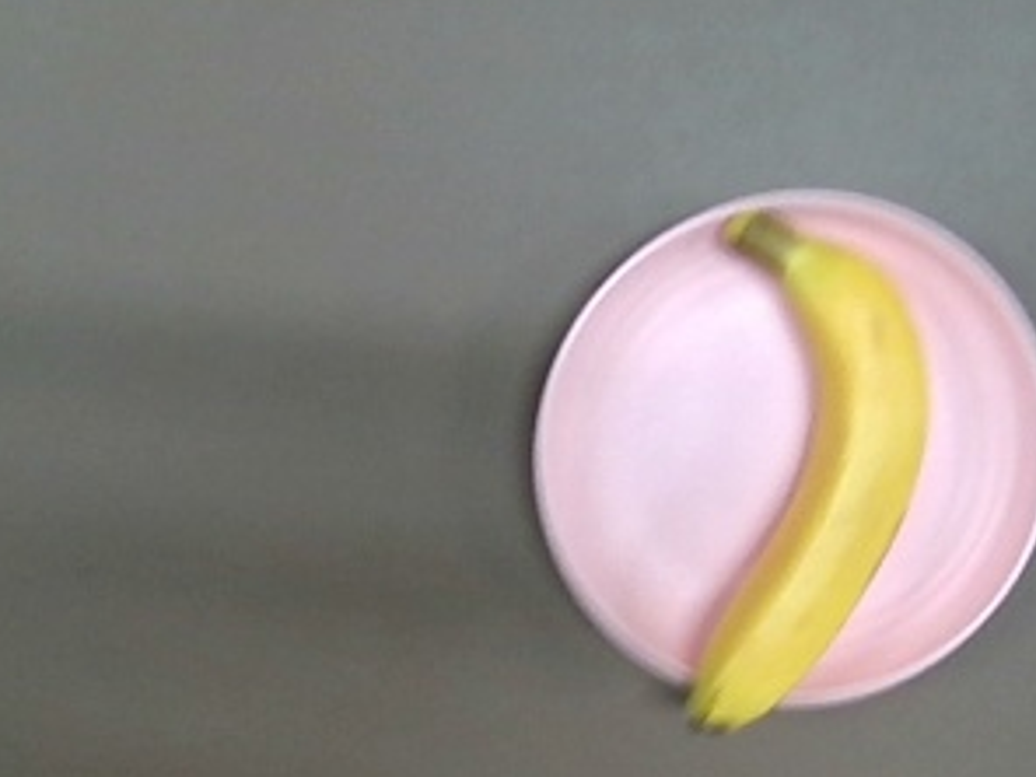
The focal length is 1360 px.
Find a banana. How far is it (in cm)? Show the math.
Location: (834, 474)
Edge pixels: (797, 687), (834, 244)
Size in pixels = sqrt((834 - 797)^2 + (687 - 244)^2) = 445 px
True size: about 16.3 cm
Distance from the camera = focal length * true size / size in pixels = 1360 * 16.3 / 445 = 49.8 cm
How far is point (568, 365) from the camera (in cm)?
52.2
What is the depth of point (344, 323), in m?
0.541
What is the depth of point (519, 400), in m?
0.543
